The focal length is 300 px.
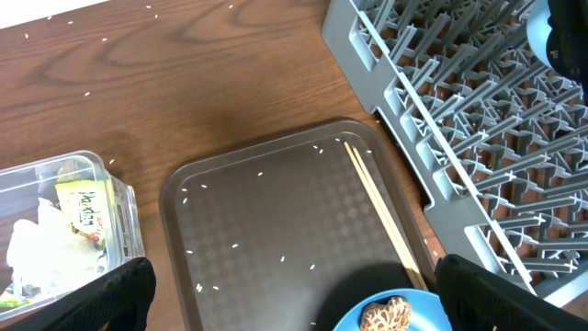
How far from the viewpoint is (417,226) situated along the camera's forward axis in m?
0.387

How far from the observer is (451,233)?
0.364 metres

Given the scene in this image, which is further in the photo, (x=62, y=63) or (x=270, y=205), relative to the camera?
(x=62, y=63)

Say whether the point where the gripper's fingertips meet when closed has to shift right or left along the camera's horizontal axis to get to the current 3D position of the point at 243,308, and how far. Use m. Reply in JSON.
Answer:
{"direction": "left", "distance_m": 0.060}

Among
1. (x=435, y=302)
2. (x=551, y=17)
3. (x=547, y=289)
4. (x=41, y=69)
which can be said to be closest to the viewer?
(x=551, y=17)

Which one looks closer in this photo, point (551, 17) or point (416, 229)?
point (551, 17)

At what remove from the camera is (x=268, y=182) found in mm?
395

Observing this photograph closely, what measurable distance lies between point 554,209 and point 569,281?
0.096 meters

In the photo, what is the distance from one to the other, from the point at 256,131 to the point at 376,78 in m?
0.174

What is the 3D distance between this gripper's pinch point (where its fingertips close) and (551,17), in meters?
0.261

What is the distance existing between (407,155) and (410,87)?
3.57 inches

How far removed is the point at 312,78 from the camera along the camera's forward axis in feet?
1.471

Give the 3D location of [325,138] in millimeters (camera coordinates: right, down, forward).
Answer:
(41, -38, 418)

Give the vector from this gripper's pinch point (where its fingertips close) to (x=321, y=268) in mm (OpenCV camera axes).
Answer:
(32, 93, 273)

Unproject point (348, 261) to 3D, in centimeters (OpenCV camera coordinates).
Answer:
(6.6, 12.0, 37.3)

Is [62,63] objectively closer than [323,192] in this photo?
No

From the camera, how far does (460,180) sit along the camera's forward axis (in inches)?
13.11

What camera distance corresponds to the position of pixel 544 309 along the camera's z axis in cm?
6.1

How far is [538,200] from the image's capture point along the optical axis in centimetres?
37.3

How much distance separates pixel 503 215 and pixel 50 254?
21.33 inches

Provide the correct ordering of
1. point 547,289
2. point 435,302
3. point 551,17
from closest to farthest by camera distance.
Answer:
point 551,17, point 435,302, point 547,289

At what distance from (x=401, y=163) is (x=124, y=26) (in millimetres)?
458

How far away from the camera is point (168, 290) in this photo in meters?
0.349

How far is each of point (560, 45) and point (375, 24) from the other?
0.281 meters

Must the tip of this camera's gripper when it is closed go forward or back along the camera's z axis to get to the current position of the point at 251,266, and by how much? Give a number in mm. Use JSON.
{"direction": "forward", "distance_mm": 268}

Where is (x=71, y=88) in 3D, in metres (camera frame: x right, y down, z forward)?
(-0.315, -0.108, 0.414)

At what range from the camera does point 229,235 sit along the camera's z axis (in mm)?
372
